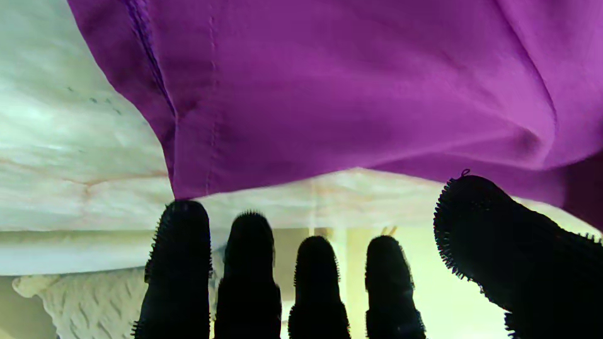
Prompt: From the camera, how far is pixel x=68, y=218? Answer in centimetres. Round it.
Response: Roughly 32 centimetres.

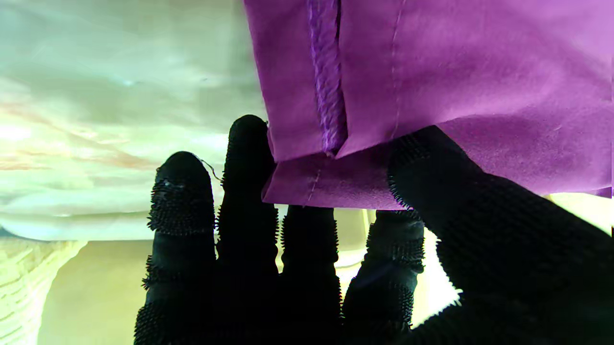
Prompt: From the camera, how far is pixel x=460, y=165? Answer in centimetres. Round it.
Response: Roughly 7 centimetres.

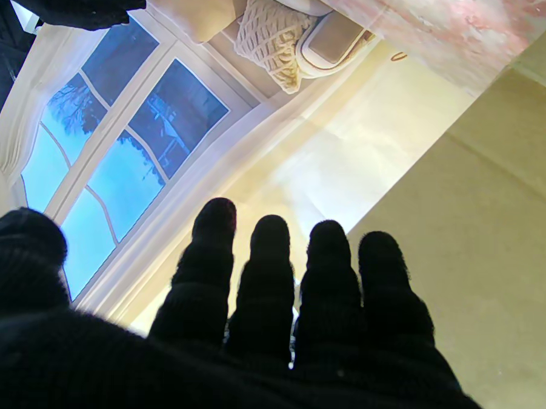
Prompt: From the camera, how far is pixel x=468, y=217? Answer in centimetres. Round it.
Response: Roughly 22 centimetres.

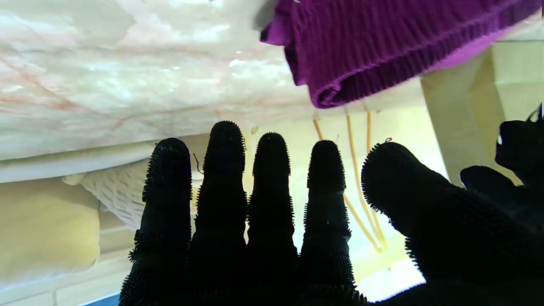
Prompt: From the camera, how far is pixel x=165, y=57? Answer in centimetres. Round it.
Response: Roughly 20 centimetres.

